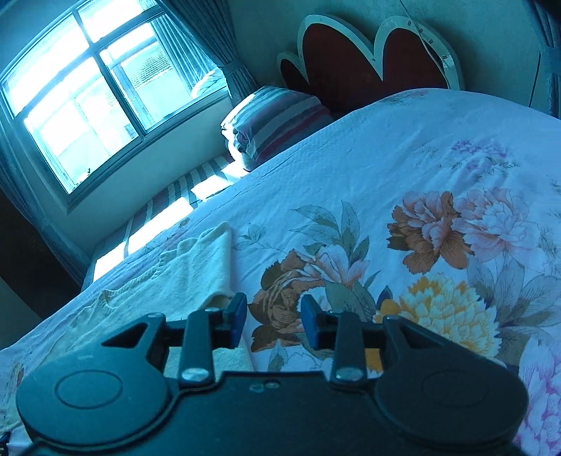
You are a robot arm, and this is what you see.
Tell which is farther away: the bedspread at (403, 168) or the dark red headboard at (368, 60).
That's the dark red headboard.
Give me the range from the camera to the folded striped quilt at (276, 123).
It's roughly 118.1cm from the lens.
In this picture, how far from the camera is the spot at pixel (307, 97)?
The spot at pixel (307, 97) sits about 116.9cm away.
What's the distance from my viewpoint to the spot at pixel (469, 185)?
It's about 23.9cm away.
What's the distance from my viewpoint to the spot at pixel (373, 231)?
It's roughly 26.5cm from the lens.
